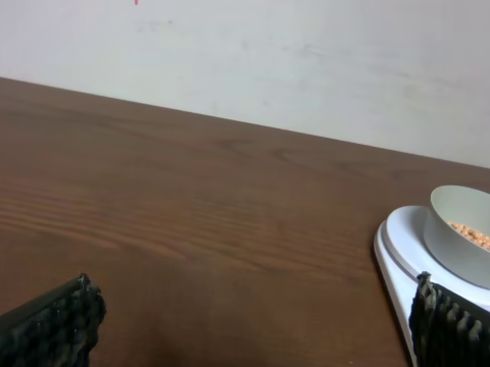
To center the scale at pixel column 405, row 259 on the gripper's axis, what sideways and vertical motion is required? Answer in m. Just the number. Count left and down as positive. -0.14, 0.13
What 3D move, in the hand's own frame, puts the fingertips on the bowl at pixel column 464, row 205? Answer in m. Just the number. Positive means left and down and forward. -0.23, 0.11, 0.25
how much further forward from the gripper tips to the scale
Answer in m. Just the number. 0.18
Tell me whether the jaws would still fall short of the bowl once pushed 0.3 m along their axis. No.
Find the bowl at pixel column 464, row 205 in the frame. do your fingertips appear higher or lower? Lower.
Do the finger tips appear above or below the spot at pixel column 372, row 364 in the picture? Above.
